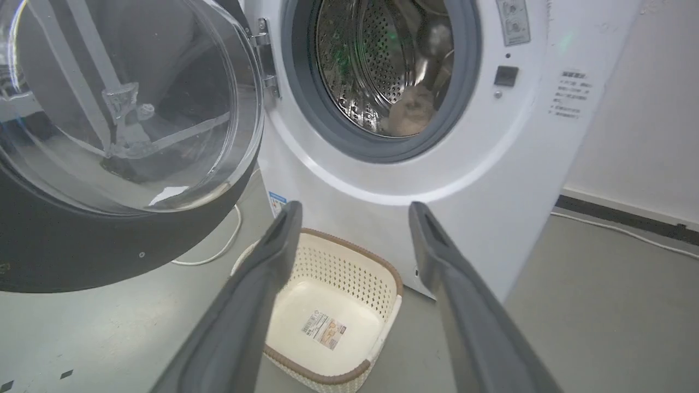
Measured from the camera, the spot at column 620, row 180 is 28 inches away.
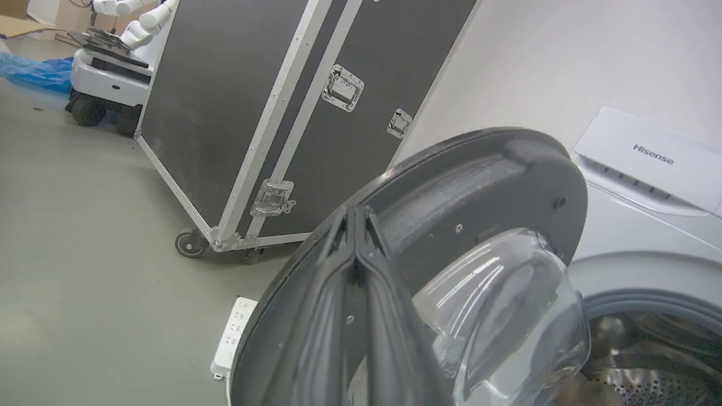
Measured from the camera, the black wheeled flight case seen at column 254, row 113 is 30 inches away.
